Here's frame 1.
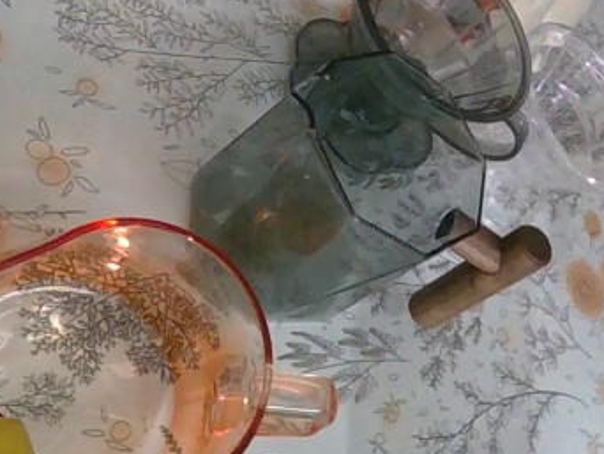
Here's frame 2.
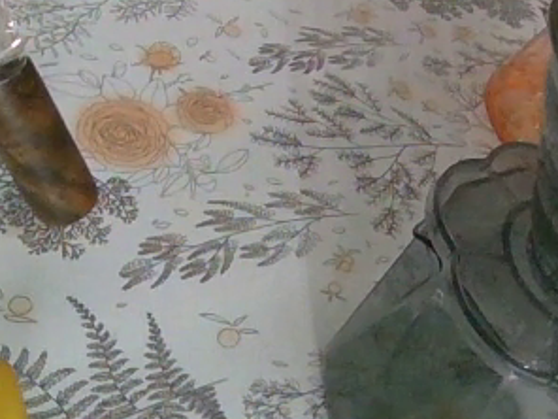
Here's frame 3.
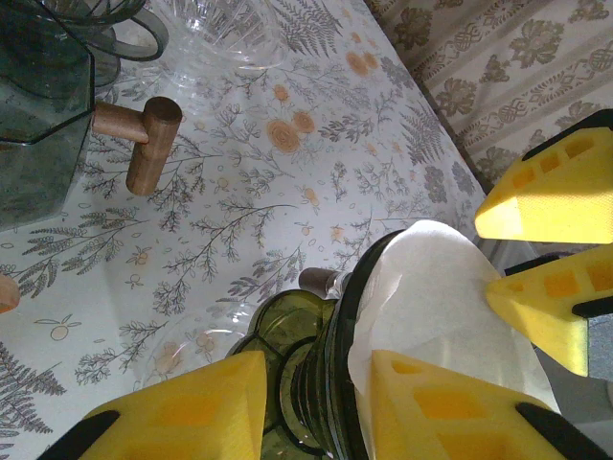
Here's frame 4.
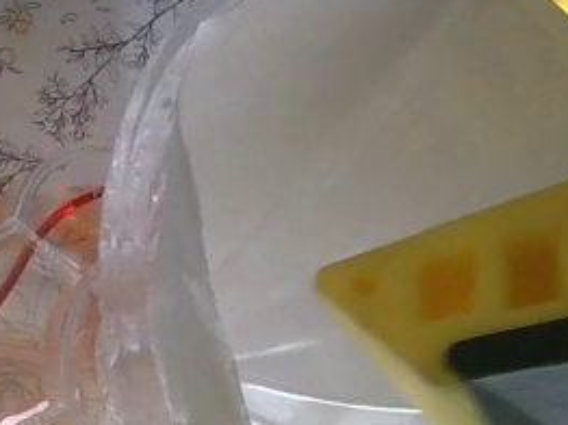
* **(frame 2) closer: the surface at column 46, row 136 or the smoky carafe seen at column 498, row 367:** The smoky carafe seen at column 498, row 367
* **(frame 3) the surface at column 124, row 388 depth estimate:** 9 inches
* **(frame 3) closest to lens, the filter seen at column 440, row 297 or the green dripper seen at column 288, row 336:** The filter
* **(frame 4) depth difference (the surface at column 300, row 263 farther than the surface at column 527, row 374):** 2 inches
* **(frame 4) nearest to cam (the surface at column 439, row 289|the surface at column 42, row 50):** The surface at column 439, row 289
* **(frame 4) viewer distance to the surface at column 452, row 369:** 4 inches
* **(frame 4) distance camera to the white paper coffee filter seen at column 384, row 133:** 6 inches
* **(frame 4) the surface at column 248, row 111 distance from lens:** 5 inches
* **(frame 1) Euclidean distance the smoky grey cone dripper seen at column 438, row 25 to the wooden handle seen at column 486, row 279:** 6 inches
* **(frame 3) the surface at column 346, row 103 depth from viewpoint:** 19 inches
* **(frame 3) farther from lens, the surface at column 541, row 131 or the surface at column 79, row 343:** The surface at column 541, row 131
